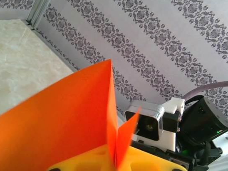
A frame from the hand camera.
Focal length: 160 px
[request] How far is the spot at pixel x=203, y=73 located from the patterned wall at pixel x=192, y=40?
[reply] approx 0.136 m
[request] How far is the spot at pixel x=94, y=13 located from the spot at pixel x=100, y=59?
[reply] approx 0.192 m
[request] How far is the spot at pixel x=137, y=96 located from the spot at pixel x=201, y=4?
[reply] approx 0.428 m
